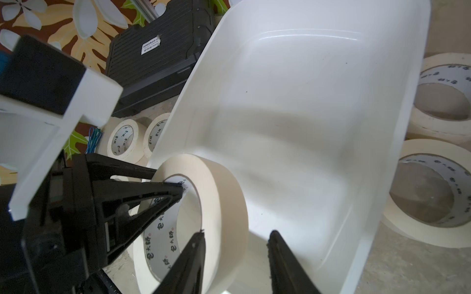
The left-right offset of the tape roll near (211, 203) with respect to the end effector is 18mm left.
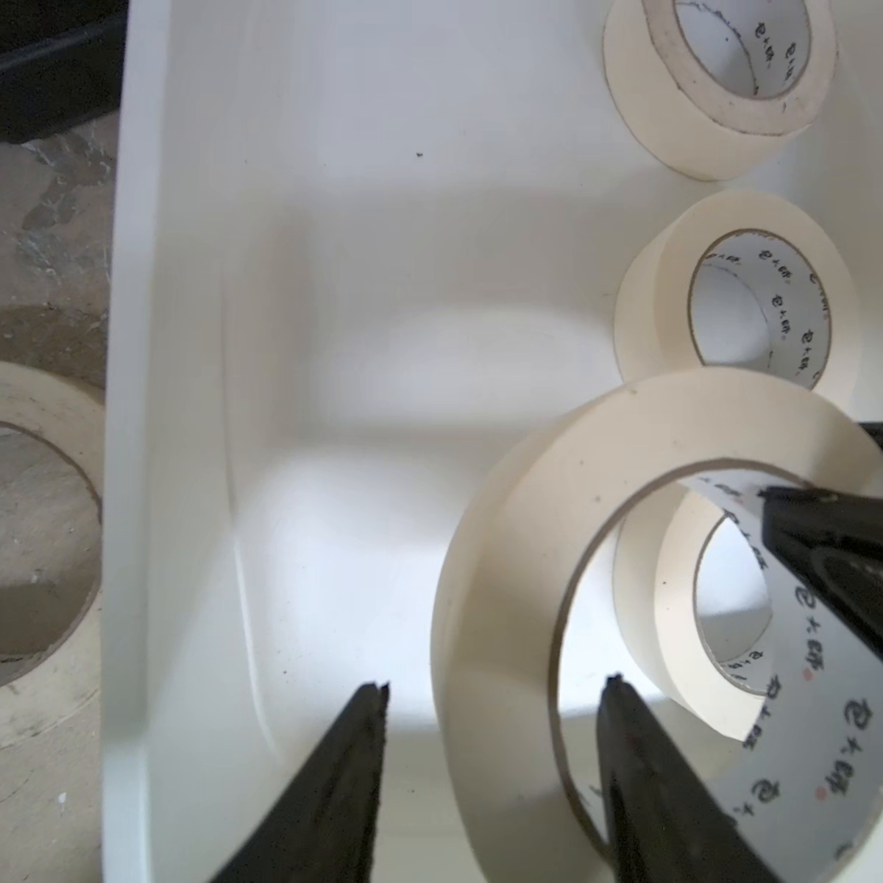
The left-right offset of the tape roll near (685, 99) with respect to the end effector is 86mm right.
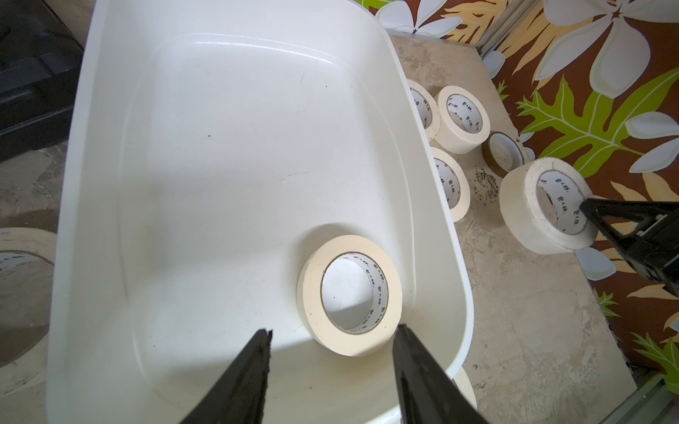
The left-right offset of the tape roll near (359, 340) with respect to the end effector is 23mm right.
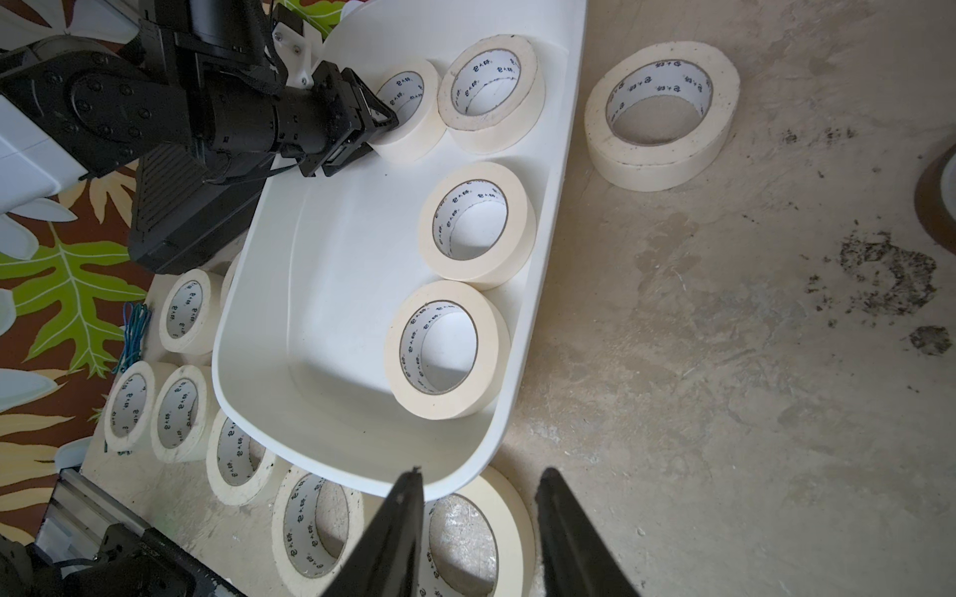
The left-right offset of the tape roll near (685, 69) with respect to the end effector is 179mm right.
